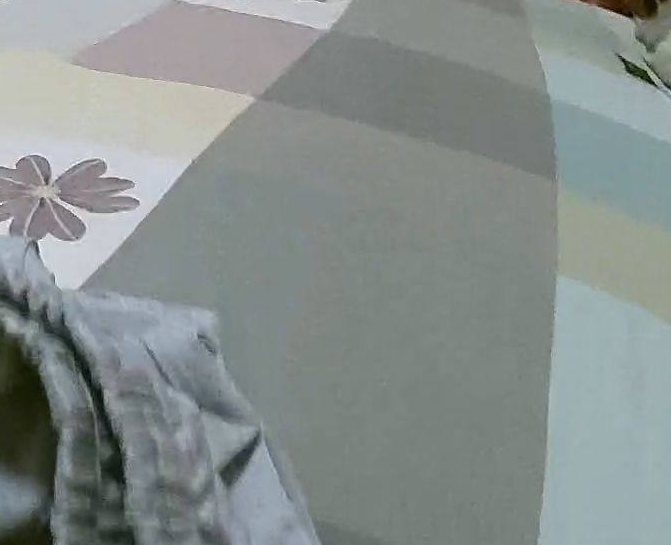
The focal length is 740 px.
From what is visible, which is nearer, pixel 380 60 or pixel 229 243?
pixel 229 243

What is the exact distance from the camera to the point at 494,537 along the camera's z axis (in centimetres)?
28.4

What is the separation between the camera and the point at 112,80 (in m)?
0.571

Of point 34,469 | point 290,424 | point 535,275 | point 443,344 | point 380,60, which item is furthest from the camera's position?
point 380,60

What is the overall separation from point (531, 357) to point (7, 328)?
305mm

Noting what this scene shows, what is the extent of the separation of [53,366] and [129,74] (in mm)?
507

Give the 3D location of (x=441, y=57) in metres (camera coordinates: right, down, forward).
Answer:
(0.117, -0.226, 0.765)

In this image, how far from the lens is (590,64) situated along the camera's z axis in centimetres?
92.8

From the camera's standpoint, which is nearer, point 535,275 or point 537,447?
point 537,447

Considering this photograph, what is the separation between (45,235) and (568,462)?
0.291 metres

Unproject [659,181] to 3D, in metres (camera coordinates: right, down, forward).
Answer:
(0.294, -0.091, 0.633)

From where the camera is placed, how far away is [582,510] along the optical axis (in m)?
0.306

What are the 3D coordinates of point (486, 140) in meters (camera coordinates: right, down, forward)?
(0.125, -0.109, 0.602)

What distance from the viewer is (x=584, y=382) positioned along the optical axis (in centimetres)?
37.7

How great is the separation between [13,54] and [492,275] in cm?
44.3

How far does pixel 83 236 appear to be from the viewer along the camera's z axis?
0.391 metres

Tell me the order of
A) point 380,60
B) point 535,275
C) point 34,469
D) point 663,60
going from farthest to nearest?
point 663,60 → point 380,60 → point 535,275 → point 34,469

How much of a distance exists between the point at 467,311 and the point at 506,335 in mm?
25

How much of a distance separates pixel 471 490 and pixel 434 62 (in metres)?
0.541

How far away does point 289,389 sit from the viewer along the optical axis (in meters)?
0.328

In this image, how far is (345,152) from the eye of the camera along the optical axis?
1.731ft

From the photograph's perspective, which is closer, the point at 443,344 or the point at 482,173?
the point at 443,344

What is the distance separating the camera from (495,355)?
1.237 feet
